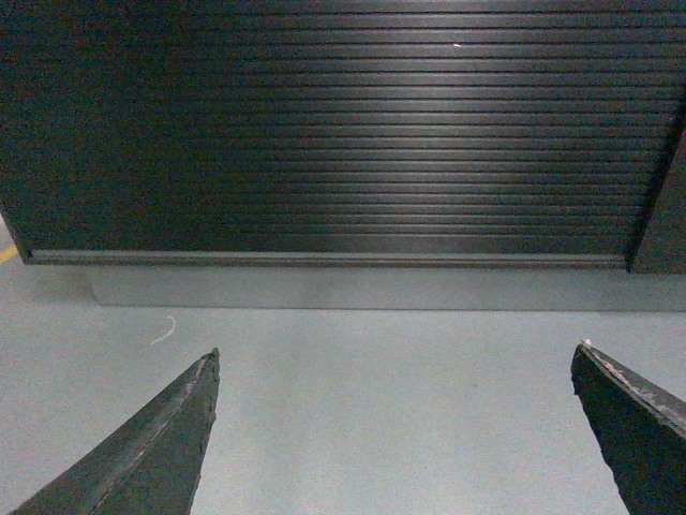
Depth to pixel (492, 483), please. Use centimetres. 68 centimetres
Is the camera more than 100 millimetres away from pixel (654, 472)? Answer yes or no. No
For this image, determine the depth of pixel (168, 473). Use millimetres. 78 millimetres
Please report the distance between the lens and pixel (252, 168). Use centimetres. 83 centimetres
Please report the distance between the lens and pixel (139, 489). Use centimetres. 7 centimetres
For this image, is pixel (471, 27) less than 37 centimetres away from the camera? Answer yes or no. No
